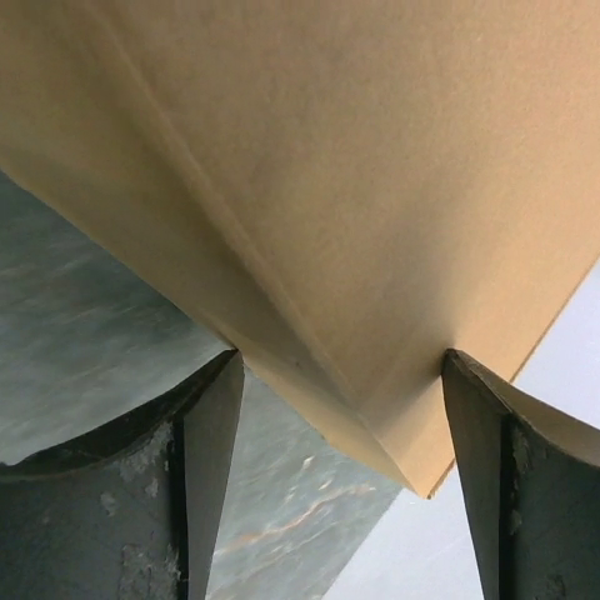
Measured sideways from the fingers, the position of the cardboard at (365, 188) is 5 mm right.
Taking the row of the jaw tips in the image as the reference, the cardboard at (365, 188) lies above it.
